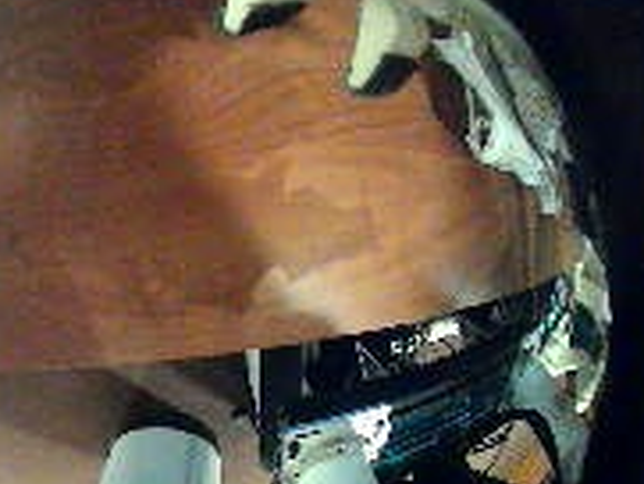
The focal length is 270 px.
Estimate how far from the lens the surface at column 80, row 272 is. 0.111 meters, roughly.
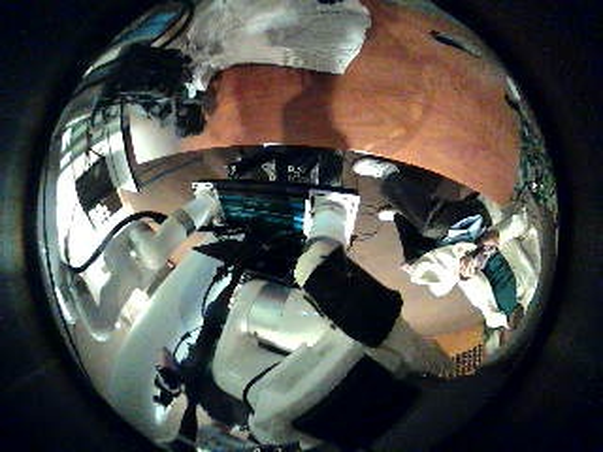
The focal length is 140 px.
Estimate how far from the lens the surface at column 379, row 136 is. 0.209 meters, roughly.
